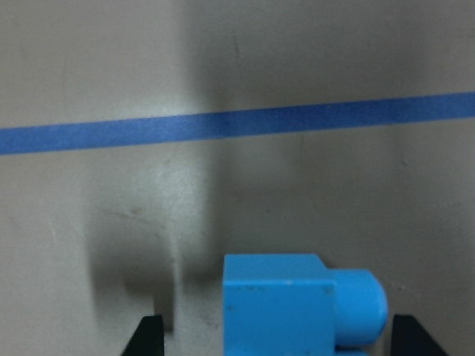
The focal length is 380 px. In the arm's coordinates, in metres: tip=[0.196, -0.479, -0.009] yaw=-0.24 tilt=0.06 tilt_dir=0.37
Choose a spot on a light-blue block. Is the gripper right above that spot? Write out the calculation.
Light-blue block: at (293, 308)
Going straight down, the gripper lands at: (280, 321)
Offset right in the picture ≈ 0.000 m
Offset up in the picture ≈ 0.021 m
Picture right, in the arm's axes = (cos(yaw), sin(yaw)) = (cos(-0.24), sin(-0.24)) = (0.971, -0.238)
Picture up, in the arm's axes = (-sin(yaw), cos(yaw)) = (0.238, 0.971)
Move = offset right × picture right + offset up × picture up = 0.000 × (0.971, -0.238) + 0.021 × (0.238, 0.971) = (0.005, 0.020) m
Goal = tip + move = (0.196, -0.479) + (0.005, 0.020) = (0.201, -0.459) m
Distance to move = √(0.005² + 0.020²) = 0.021 m
Lined up (within 0.02 m)? 0.021 ≥ 0.02, so no
